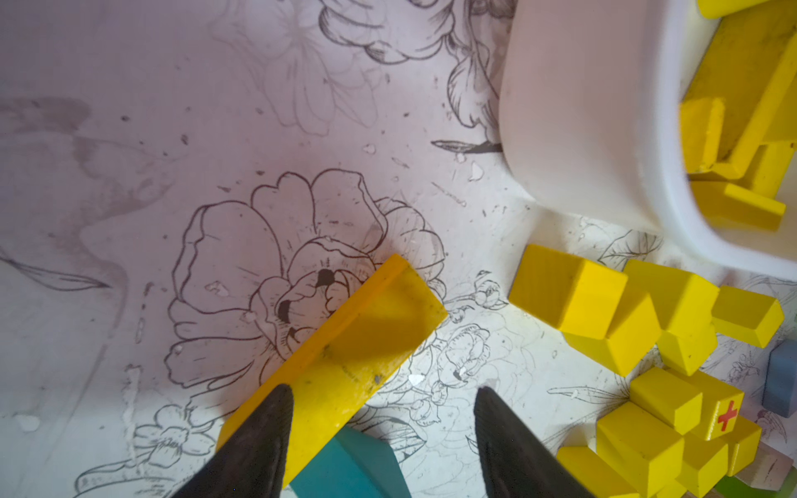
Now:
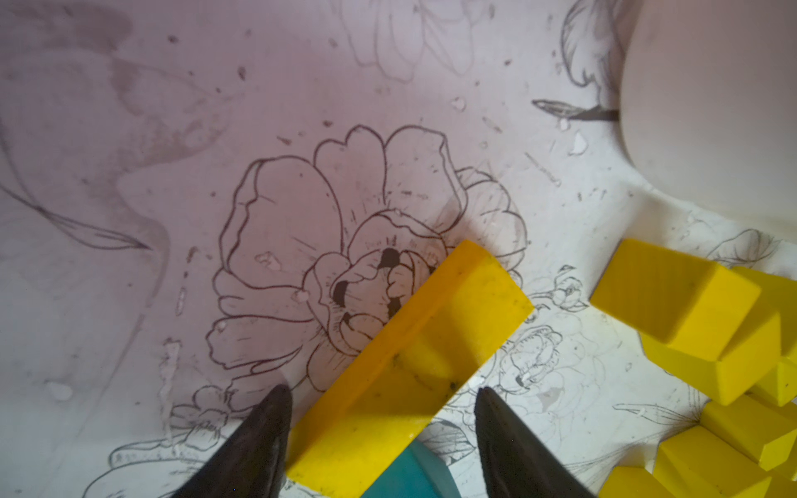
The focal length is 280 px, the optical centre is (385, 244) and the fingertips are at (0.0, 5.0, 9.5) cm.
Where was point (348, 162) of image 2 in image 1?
[281, 201]
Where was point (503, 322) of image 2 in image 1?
[424, 322]
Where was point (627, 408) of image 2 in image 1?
[560, 391]
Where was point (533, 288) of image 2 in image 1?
[456, 292]
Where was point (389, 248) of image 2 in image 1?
[324, 269]
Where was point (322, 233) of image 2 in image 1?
[263, 261]
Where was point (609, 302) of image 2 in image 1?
[519, 298]
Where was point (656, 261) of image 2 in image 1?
[546, 260]
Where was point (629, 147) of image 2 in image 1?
[514, 172]
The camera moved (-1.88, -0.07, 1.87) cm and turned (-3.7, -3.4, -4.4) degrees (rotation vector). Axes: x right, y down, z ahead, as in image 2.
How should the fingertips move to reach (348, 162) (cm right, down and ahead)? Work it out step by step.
In image 1: (281, 201)
Lens distortion: small
Corrected for the turn = (281, 201) rotated by (3.7, 3.4, 4.4) degrees = (303, 176)
Disparity in x = 303 − 348 = -45 px
Pixels from centre = 303 − 385 = -82 px
Depth = (focal length × move right − pixels from centre × move ahead) ÷ disparity = (280 × (-1.88) − (-82) × 1.87) ÷ (-45) = (-526.4 − (-153.34)) ÷ (-45) = -373.06 ÷ (-45) = 8.3 cm
Right of the camera = (x − centre x) × depth ÷ focal length = (348 − 385) × 8.3 ÷ 280 = -1.1 cm
Down from the camera = (y − centre y) × depth ÷ focal length = (162 − 244) × 8.3 ÷ 280 = -2.4 cm
From the fingertips = (right, down, depth) − fingertips = (-1.1, -2.4, 8.3) − (0.0, 5.0, 9.5) = (-1.1, -7.4, -1.2) cm
If I closed now, would that point be between the fingertips? no
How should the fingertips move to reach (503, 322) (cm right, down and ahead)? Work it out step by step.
In image 1: (424, 322)
Lens distortion: small
Corrected for the turn = (424, 322) rotated by (3.7, 3.4, 4.4) degrees = (435, 307)
Disparity in x = 435 − 503 = -68 px
Pixels from centre = 435 − 385 = 50 px
Depth = (focal length × move right − pixels from centre × move ahead) ÷ disparity = (280 × (-1.88) − 50 × 1.87) ÷ (-68) = (-526.4 − 93.5) ÷ (-68) = -619.9 ÷ (-68) = 9.1 cm
Right of the camera ≈ 3.9 cm
Down from the camera ≈ 2.4 cm
From the fingertips = (right, down, depth) − fingertips = (3.9, 2.4, 9.1) − (0.0, 5.0, 9.5) = (3.9, -2.6, -0.4) cm
If I closed now, would that point be between the fingertips? no
